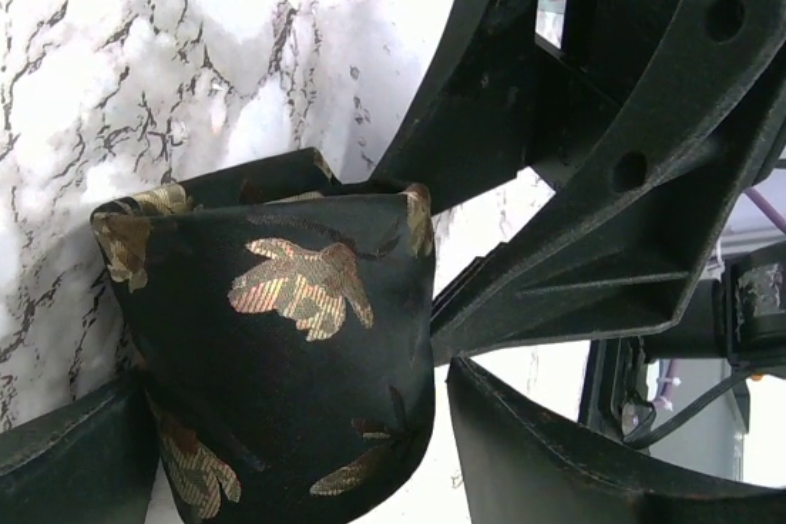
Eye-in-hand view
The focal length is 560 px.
1. Ignore everything else; how wide is the fabric, in millimetres?
About 68 millimetres
